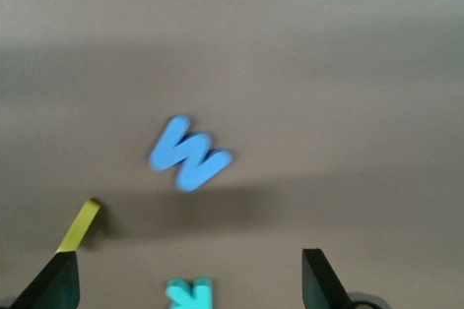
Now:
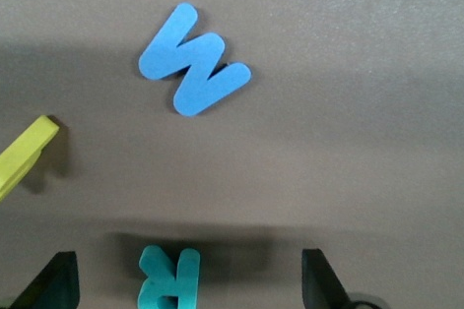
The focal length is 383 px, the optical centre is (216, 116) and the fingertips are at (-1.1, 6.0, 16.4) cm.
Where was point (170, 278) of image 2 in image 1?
[190, 300]
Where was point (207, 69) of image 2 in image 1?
[198, 159]
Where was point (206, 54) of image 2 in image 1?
[196, 149]
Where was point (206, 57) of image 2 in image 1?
[196, 151]
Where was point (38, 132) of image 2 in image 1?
[88, 212]
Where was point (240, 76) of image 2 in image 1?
[224, 159]
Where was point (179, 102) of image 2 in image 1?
[181, 183]
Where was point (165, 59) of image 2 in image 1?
[166, 156]
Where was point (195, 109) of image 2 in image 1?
[193, 186]
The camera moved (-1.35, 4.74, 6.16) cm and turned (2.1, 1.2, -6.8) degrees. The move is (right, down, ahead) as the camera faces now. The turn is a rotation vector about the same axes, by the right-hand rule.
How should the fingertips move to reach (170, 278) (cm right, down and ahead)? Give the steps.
In image 1: (190, 300)
Lens distortion: small, but the shift is too small to rely on once the turn is undone
Estimated depth ≈ 16.1 cm
Right of the camera = (x − centre x) × depth / focal length = (170 − 216) × 16.1 / 383 = -1.9 cm
Down from the camera = (y − centre y) × depth / focal length = (278 − 116) × 16.1 / 383 = 6.8 cm
Offset = (right, down, depth) − fingertips = (-1.9, 6.8, 16.1) − (-1.1, 6.0, 16.4) = (-0.8, 0.8, -0.3) cm
Is that point where the fingertips would close? yes
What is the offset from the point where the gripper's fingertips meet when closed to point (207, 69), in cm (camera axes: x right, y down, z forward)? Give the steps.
In image 1: (198, 159)
Lens distortion: small
Without the rotation = (198, 159) rotated by (-2.1, -1.2, 6.8) degrees = (184, 170)
Shift in y = 170 − 69 = 101 px
Pixels from centre = 170 − 116 = 54 px
Depth = (focal length × move down − pixels from centre × move ahead) / shift = (383 × 4.74 − 54 × 6.16) / 101 = (1815.42 − 332.64) / 101 = 1482.78 / 101 = 14.7 cm
Right of the camera = (x − centre x) × depth / focal length = (207 − 216) × 14.7 / 383 = -0.3 cm
Down from the camera = (y − centre y) × depth / focal length = (69 − 116) × 14.7 / 383 = -1.8 cm
Offset = (right, down, depth) − fingertips = (-0.3, -1.8, 14.7) − (-1.1, 6.0, 16.4) = (0.8, -7.8, -1.7) cm
Is that point where the fingertips would close? no
